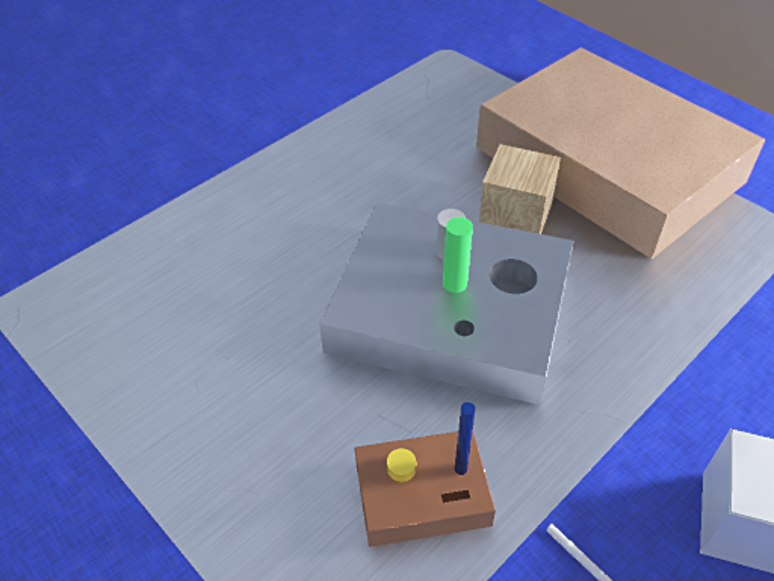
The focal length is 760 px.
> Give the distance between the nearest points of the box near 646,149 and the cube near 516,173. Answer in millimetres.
7
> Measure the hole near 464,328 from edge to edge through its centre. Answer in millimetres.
12
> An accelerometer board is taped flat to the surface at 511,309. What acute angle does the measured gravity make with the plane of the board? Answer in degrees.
90
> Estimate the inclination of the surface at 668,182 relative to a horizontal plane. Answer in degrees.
0
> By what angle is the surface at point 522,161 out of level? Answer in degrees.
0
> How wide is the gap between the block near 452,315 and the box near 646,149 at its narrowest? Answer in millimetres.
49
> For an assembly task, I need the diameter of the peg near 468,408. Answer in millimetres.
7
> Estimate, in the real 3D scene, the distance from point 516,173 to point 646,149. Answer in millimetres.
95
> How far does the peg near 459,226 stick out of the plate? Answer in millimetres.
47
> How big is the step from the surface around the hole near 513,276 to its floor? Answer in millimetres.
18
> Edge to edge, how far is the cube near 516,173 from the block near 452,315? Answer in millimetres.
20
